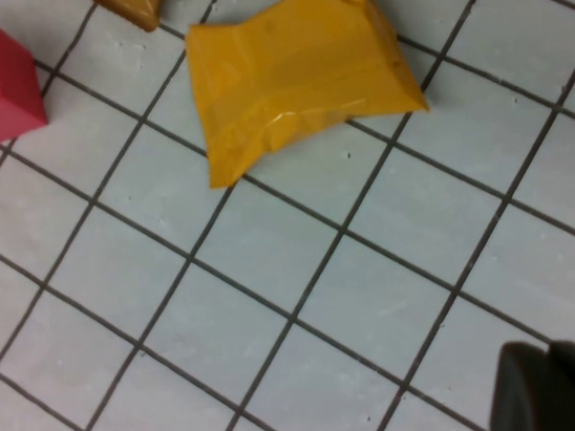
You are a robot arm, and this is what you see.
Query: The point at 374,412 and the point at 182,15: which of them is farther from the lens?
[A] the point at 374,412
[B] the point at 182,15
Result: [B]
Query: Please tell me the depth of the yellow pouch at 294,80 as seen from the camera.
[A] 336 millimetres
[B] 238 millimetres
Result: [B]
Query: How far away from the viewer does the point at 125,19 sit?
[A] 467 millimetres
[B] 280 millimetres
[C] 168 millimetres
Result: [B]
